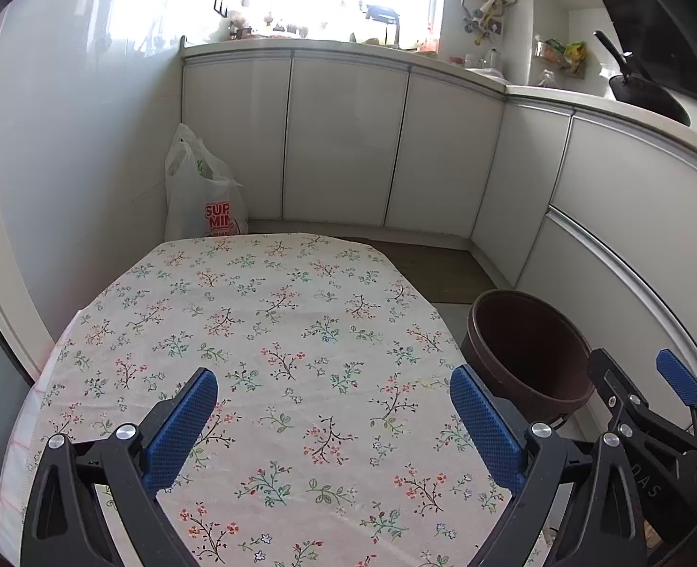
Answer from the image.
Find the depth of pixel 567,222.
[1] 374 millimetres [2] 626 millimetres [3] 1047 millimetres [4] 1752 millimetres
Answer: 2
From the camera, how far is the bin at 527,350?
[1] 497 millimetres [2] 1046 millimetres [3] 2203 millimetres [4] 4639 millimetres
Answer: 1
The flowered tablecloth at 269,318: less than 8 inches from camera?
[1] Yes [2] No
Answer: 2
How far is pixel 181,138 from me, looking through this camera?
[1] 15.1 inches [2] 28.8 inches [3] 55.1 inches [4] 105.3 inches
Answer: 2
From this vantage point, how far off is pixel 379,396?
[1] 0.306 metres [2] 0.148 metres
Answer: 1
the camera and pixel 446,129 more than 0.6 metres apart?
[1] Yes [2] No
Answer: 1
